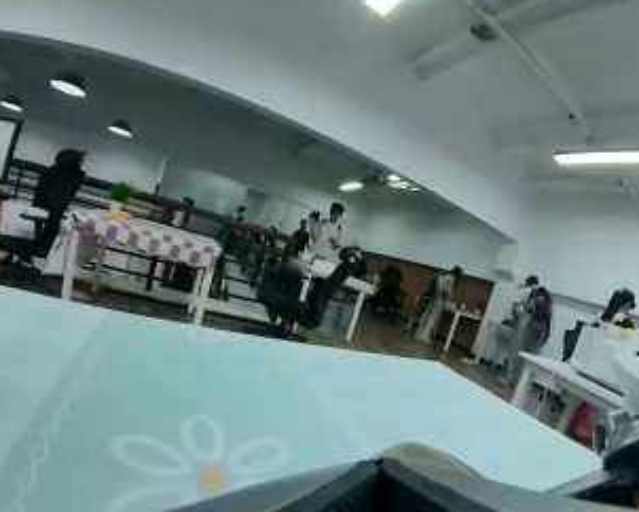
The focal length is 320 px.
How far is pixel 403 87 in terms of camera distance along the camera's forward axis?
3.423 meters

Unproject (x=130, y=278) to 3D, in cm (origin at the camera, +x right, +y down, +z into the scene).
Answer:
(-198.9, 18.5, 318.5)

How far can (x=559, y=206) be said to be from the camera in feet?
12.870

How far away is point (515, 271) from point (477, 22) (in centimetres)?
338.1

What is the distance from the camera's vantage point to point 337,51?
3132 mm

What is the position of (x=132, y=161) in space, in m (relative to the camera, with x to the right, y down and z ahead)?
(-3.158, -1.635, 5.140)

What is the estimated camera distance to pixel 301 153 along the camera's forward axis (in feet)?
17.397

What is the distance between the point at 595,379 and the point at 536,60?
2923 millimetres

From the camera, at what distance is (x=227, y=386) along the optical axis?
33.6cm

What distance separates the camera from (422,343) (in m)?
4.415

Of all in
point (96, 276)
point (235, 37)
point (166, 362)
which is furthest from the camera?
point (235, 37)

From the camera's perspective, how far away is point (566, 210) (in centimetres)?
381.8

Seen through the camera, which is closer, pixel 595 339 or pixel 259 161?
pixel 595 339

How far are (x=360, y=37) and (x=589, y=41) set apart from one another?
87.17 inches

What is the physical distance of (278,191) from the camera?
211.92 inches

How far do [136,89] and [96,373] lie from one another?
5.857 meters

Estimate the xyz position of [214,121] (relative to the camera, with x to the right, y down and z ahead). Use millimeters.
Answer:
(-1676, -2141, 4981)

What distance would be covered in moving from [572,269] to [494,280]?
4.149 ft

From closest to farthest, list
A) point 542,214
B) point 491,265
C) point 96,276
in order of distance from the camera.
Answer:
point 96,276 < point 542,214 < point 491,265

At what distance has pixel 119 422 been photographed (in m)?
0.219

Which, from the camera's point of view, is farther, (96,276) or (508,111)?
(508,111)

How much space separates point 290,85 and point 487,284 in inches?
157.31

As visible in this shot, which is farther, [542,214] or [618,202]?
[542,214]
